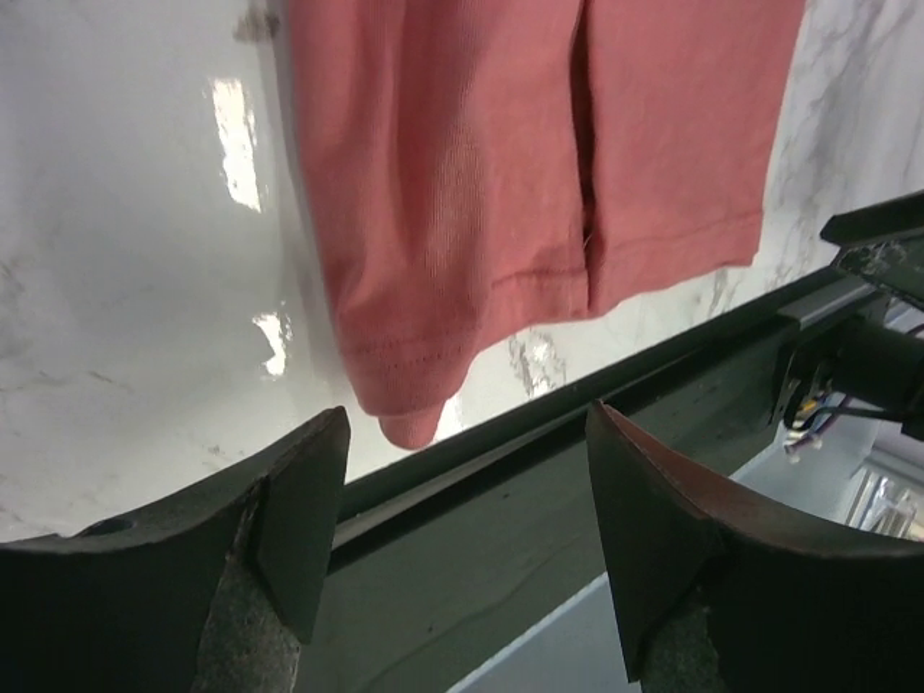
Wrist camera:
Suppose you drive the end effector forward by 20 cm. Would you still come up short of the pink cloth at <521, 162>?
Nope
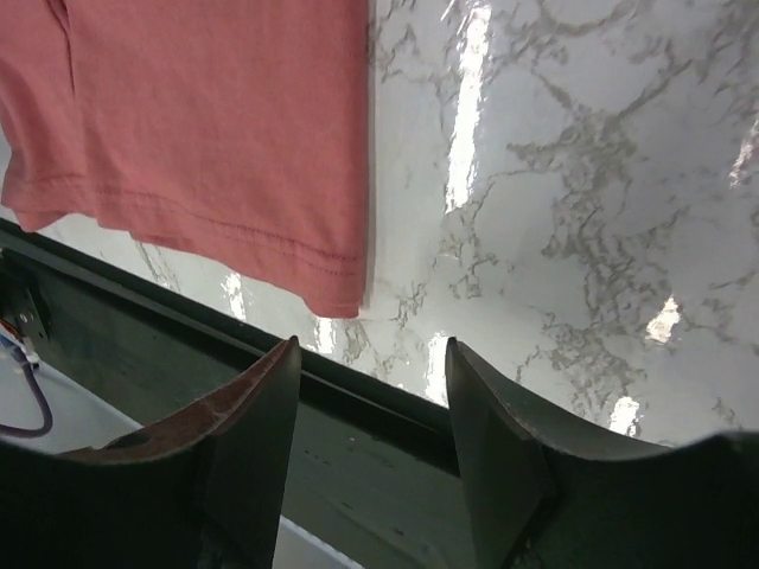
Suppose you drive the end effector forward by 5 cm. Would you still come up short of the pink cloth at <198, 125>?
Yep
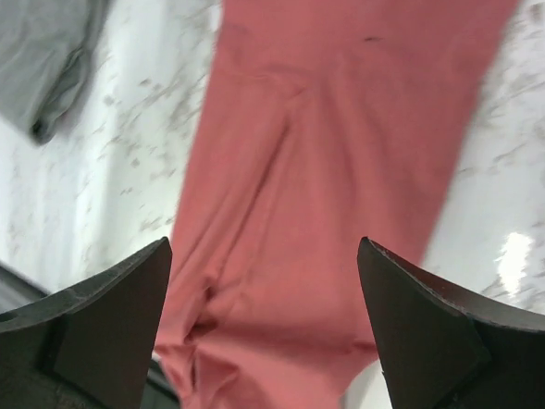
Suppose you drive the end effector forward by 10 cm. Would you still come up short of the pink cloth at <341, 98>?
Yep
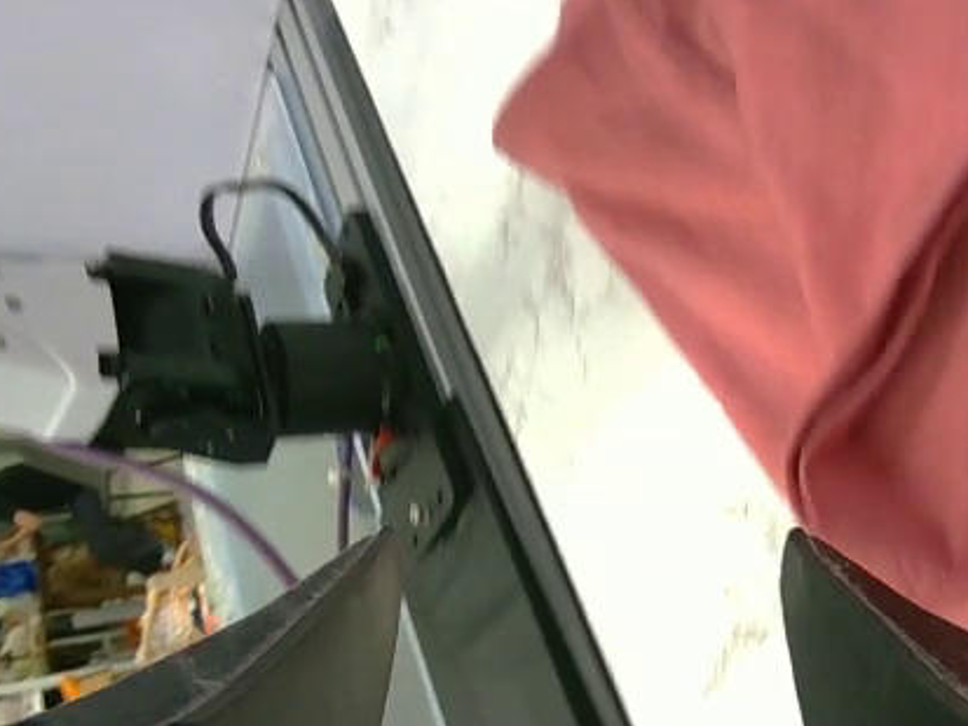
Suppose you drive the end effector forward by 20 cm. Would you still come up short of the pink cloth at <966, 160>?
Nope
